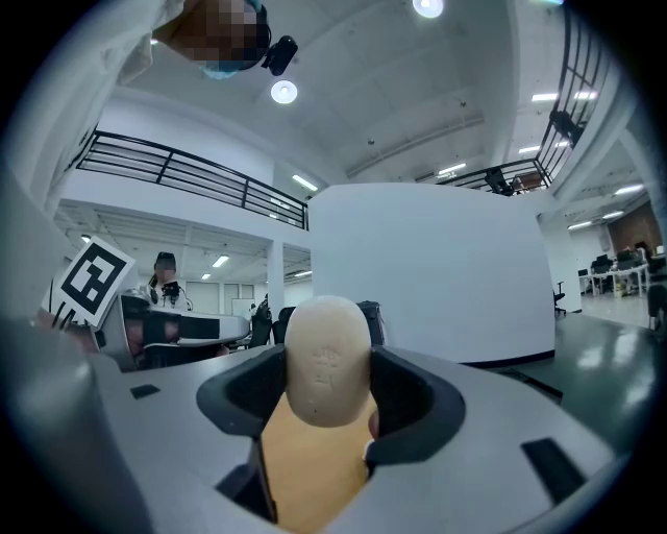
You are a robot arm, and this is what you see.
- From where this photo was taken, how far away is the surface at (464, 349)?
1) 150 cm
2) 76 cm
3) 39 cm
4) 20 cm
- 1
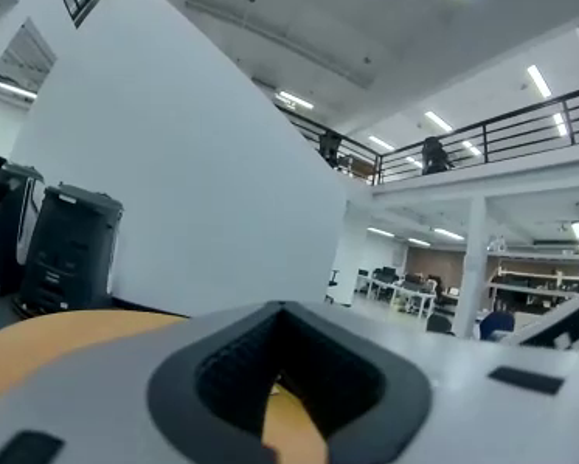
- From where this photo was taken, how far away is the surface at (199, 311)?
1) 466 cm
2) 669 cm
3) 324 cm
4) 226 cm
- 4
